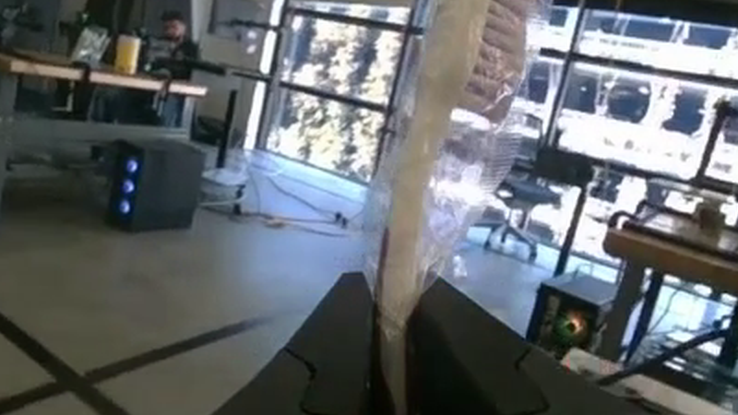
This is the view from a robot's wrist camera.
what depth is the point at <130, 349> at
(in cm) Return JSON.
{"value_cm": 206.9}
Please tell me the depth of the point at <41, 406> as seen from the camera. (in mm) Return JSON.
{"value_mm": 1658}
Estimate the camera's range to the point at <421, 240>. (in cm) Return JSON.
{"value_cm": 9.4}
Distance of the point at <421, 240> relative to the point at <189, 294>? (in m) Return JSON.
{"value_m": 2.681}
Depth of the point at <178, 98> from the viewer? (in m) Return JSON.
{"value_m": 3.523}
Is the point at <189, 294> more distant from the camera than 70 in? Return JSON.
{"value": true}
